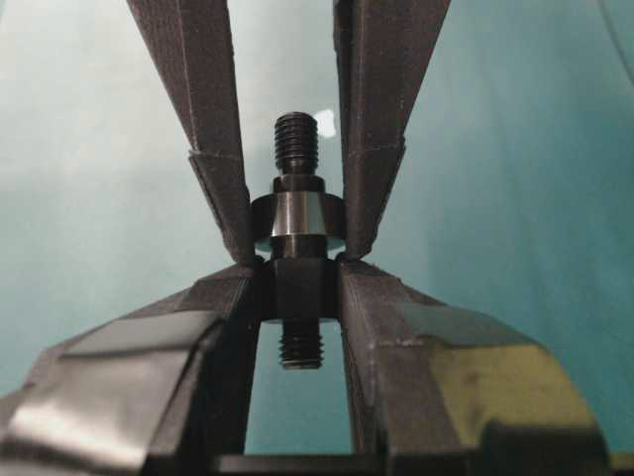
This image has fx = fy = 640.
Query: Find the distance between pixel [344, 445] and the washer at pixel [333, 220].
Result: about 8.7 cm
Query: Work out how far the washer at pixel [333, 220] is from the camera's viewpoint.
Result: about 15.0 cm
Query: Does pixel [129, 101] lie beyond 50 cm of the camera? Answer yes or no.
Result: no
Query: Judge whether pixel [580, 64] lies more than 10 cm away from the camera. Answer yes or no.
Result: yes
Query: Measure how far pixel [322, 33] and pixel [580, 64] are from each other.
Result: about 10.5 cm
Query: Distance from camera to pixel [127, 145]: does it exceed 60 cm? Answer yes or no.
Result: no
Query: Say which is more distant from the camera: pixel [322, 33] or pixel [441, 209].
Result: pixel [322, 33]
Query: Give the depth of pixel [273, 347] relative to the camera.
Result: about 22.4 cm
